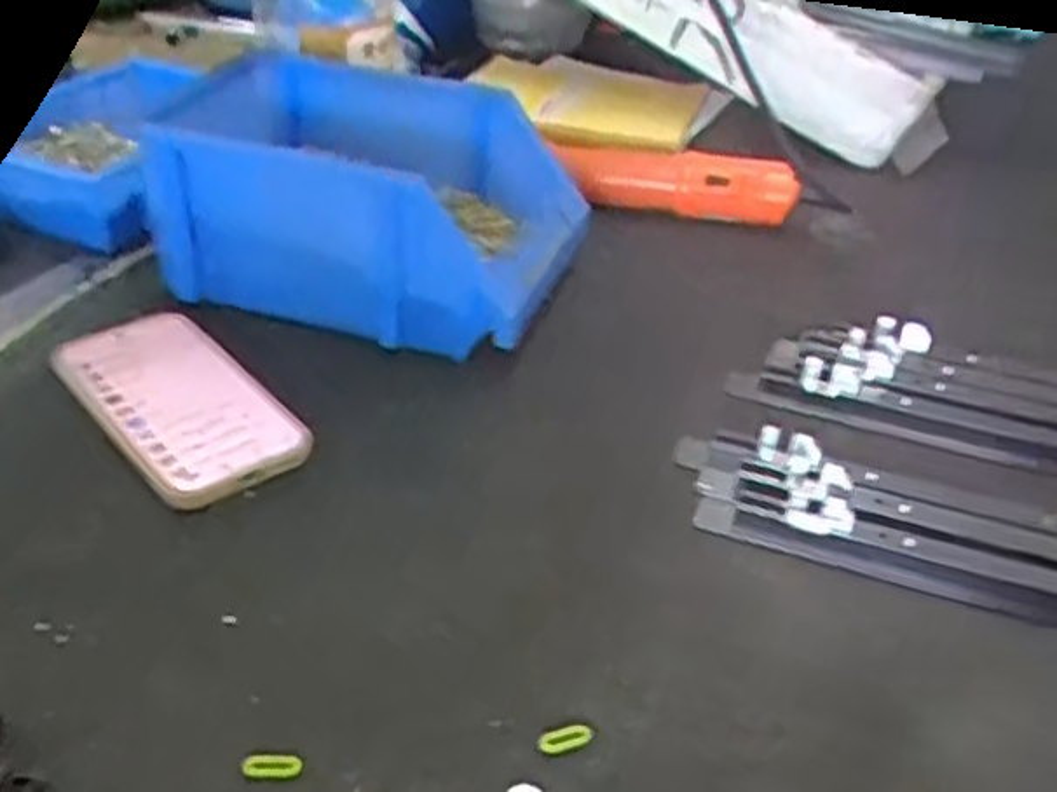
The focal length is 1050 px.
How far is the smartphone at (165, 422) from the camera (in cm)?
55.7
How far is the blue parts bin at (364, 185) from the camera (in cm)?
65.2
